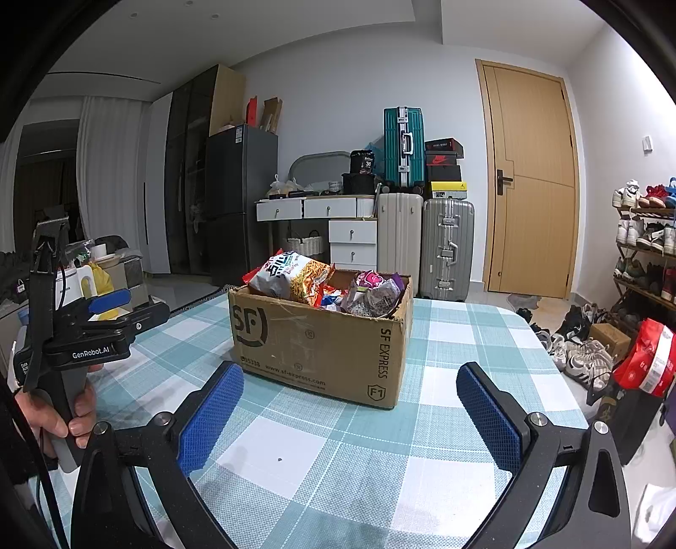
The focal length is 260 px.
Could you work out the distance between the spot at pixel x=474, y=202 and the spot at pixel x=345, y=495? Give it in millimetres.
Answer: 2258
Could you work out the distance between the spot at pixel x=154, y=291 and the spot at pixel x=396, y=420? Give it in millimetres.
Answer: 2781
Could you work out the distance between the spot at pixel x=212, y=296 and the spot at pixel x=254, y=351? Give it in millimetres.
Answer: 1980
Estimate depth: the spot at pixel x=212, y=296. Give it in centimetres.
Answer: 196.1
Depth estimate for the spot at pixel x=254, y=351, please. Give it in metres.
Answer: 0.275
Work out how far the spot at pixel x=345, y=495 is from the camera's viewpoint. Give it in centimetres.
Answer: 14.8
